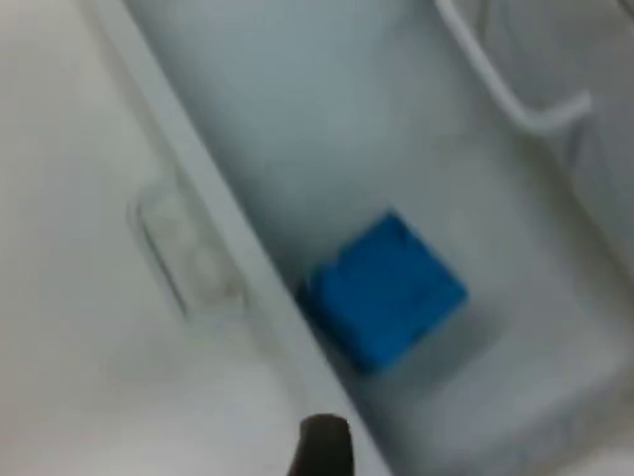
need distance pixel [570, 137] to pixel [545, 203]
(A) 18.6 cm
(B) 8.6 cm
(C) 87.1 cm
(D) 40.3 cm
B
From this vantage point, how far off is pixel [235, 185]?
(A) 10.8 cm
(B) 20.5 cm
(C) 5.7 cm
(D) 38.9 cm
D
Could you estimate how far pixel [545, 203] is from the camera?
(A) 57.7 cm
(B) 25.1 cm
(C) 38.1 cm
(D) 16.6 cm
C
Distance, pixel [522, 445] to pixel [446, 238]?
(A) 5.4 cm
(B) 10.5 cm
B
